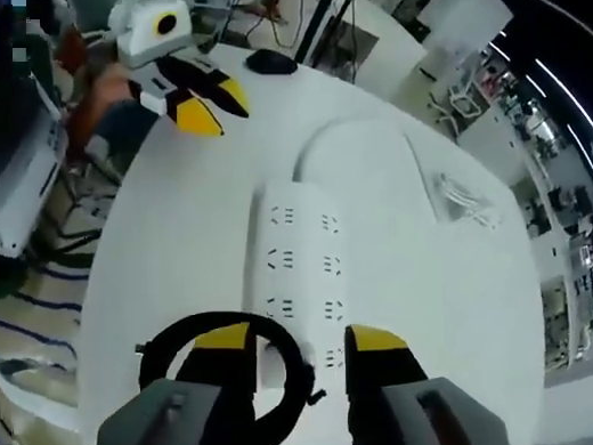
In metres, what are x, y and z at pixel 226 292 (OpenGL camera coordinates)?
(-0.065, -0.064, -0.209)

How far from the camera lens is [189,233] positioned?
0.219 metres

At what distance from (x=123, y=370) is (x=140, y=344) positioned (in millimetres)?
33

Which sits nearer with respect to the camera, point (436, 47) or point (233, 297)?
point (233, 297)

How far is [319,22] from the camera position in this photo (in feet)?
1.962

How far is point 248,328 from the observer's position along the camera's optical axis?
101mm

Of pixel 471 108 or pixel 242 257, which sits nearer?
pixel 242 257

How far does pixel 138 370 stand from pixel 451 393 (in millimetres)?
222

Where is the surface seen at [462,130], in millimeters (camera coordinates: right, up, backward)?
(1936, 1084, -2193)

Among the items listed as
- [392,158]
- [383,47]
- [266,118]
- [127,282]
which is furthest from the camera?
[383,47]

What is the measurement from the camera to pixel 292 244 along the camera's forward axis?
0.733 ft

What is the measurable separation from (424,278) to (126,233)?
375 mm

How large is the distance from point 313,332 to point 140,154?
26.4 centimetres

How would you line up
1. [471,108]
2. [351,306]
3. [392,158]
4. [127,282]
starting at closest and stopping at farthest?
[127,282] → [351,306] → [392,158] → [471,108]

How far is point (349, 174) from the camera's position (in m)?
0.335

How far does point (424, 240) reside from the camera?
0.340 metres

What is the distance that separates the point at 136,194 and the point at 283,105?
0.257 m

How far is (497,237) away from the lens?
0.470m

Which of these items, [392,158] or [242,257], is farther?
[392,158]

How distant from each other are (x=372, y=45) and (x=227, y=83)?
5.964 ft

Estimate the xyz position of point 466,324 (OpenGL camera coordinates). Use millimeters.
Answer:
(284, -172, -304)

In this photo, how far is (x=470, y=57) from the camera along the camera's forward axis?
198.0 cm

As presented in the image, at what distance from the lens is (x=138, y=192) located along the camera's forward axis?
214 millimetres
